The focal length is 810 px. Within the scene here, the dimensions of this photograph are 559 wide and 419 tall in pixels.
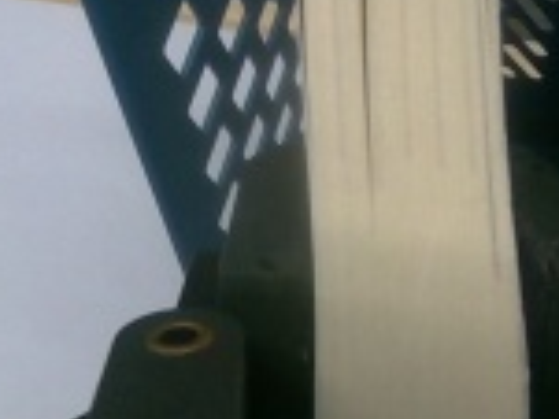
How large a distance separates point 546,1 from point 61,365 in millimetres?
251

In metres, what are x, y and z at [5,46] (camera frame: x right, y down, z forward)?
(-0.139, -0.084, 0.412)

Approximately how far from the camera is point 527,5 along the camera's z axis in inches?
9.73

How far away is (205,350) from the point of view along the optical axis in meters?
0.070

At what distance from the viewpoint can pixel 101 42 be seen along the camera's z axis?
12.1 centimetres

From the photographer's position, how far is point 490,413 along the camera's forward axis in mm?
69

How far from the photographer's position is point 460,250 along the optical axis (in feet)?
0.228

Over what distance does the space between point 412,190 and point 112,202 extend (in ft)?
1.048

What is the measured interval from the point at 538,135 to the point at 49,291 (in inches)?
8.87

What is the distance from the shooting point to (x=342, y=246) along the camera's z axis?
0.232ft

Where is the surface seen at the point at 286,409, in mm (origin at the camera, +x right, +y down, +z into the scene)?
(1, 19, 77)

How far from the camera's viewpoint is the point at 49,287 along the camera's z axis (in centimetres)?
37.2

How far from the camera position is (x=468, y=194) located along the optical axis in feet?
0.228

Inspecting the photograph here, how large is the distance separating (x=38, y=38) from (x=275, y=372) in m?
0.369

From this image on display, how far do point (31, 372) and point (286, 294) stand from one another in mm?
313

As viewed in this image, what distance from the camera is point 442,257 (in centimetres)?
7.0

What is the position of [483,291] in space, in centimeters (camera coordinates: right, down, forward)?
(1.8, 0.7, 6.9)
